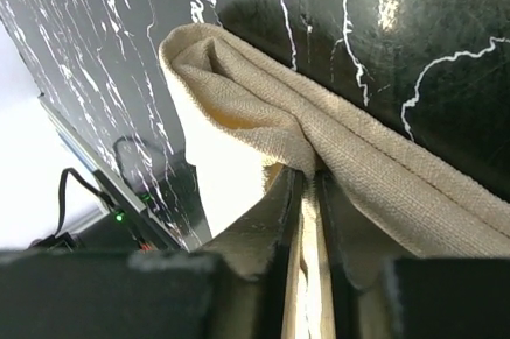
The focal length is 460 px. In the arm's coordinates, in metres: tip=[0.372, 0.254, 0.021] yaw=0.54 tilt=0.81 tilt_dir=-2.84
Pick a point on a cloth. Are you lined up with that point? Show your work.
Cloth: at (255, 117)
Going straight down, the gripper lands at: (332, 156)
Offset right in the picture ≈ -0.020 m
Offset up in the picture ≈ 0.015 m
Picture right, in the arm's axes = (cos(yaw), sin(yaw)) = (cos(0.54), sin(0.54)) = (0.858, 0.514)
Picture up, in the arm's axes = (-sin(yaw), cos(yaw)) = (-0.514, 0.858)
Move = offset right × picture right + offset up × picture up = -0.020 × (0.858, 0.514) + 0.015 × (-0.514, 0.858) = (-0.025, 0.003) m
New position = tip + move = (0.372, 0.254) + (-0.025, 0.003) = (0.347, 0.257) m
Distance to move = √((-0.025)² + 0.003²) = 0.025 m
Lined up (within 0.02 m)? 0.025 ≥ 0.02, so no
